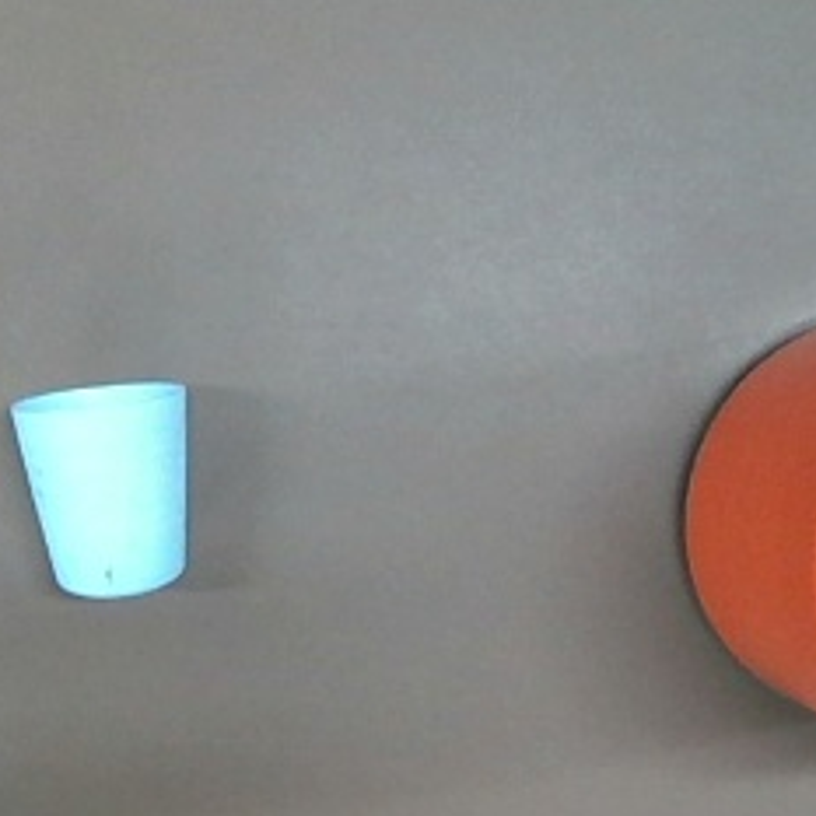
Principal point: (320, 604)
Output the position of the cup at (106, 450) relative to the camera: x, y, z in meters, axes x right, y down, z forward.
(-0.088, -0.064, 0.561)

